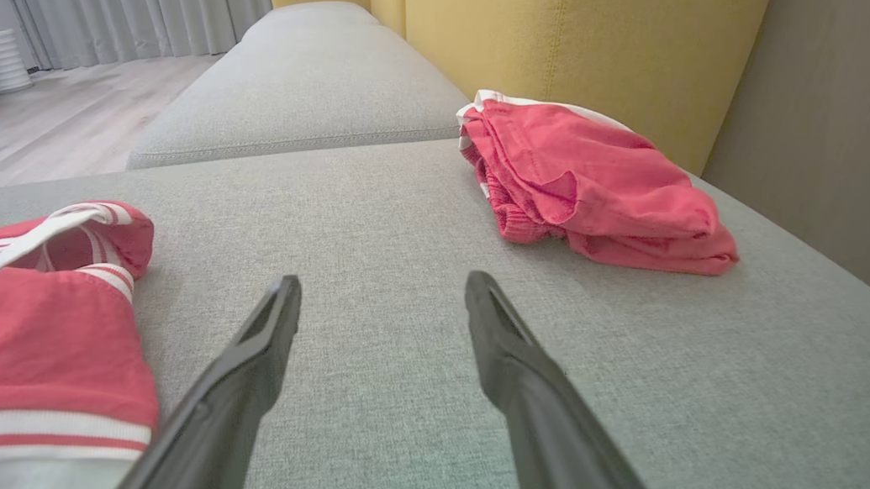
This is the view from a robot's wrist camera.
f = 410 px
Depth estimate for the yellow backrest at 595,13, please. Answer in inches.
Roughly 19.0 in.
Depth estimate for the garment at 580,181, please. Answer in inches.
Roughly 8.3 in.
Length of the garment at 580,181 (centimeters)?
It comes to about 17.3 cm.
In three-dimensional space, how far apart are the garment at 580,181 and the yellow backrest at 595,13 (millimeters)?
approx 398 mm
